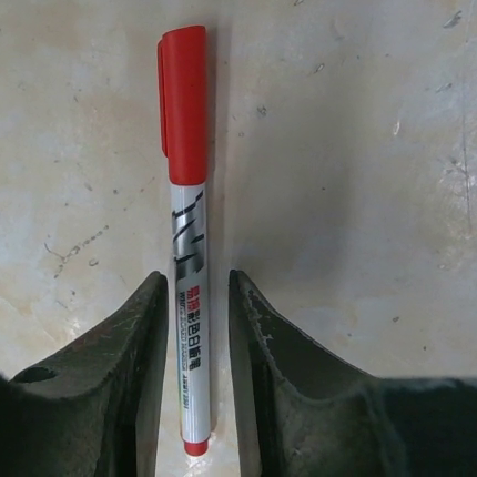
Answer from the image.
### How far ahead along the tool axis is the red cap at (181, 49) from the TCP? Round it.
0.03 m

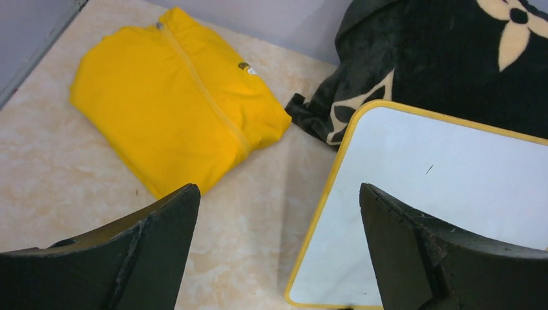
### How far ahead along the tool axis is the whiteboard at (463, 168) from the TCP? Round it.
0.08 m

